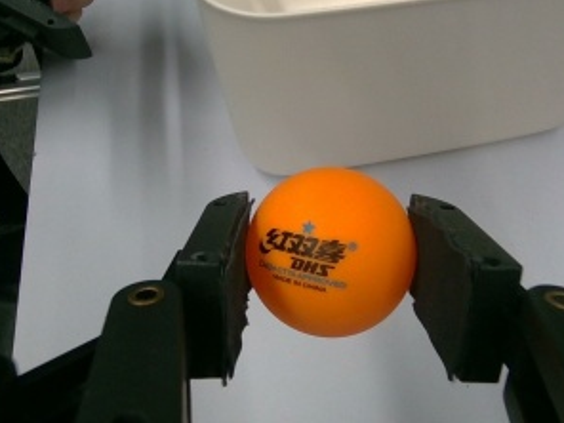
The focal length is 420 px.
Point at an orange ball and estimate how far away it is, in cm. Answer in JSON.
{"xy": [330, 244], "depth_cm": 7.0}
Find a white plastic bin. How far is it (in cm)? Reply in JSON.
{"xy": [387, 61], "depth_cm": 19.1}
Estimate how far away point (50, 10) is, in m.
0.196
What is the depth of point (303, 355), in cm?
24.2
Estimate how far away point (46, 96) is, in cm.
33.0
